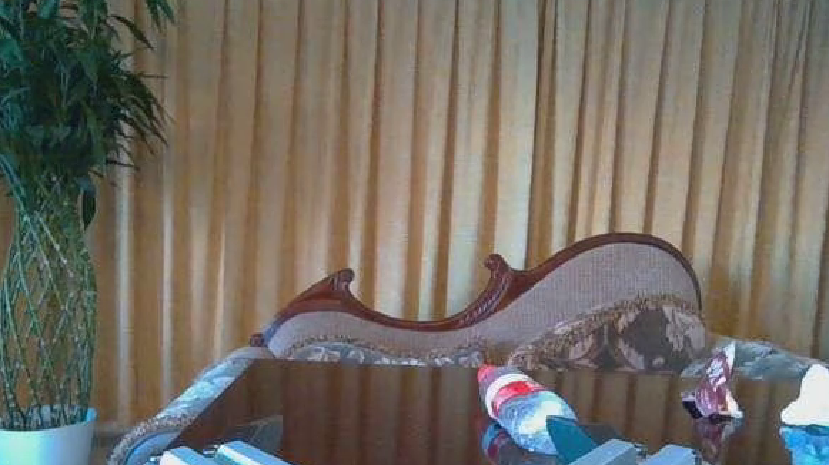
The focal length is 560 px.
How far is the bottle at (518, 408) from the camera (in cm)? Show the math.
Real size: about 6.4 cm
Opposite edges: (505, 430), (535, 383)
Apparent size = sqrt((535 - 505)^2 + (430 - 383)^2) = 56 px
Depth = focal length * real size / apparent size = 560 * 6.4 / 56 = 64.0 cm
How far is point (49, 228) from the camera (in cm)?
187.7
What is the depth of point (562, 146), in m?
2.631
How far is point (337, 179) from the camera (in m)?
2.575
